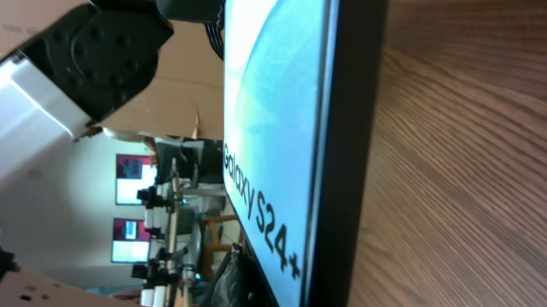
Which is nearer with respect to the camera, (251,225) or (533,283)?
(251,225)

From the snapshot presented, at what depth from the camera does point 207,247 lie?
2.18 metres

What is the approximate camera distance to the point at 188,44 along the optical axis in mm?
761

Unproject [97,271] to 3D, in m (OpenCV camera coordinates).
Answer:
(-1.985, 1.339, 3.411)

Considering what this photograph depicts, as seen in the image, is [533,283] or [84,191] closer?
[533,283]

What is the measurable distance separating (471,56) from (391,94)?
80mm

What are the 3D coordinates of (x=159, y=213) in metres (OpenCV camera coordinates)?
(-1.017, 0.541, 2.717)

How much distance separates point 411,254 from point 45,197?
3997mm

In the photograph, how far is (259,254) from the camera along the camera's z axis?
0.07 m

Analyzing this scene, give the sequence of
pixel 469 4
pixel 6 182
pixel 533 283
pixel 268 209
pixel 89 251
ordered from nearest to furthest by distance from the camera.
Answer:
pixel 268 209 < pixel 533 283 < pixel 6 182 < pixel 469 4 < pixel 89 251

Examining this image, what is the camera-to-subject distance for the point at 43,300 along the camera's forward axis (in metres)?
0.27

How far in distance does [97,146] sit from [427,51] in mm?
3675

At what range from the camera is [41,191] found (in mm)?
3249

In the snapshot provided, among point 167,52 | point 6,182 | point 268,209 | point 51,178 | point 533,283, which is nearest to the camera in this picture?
point 268,209

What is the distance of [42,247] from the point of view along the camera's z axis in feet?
10.97

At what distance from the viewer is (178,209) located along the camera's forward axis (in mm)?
2657

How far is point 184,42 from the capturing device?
75.6cm

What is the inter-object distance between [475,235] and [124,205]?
3665 millimetres

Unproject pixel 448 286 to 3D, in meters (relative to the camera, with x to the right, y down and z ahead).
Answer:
(0.128, 0.098, 0.225)

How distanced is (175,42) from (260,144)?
0.78m

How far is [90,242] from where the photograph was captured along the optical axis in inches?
135.92

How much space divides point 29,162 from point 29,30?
0.60 meters

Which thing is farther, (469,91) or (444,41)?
(444,41)
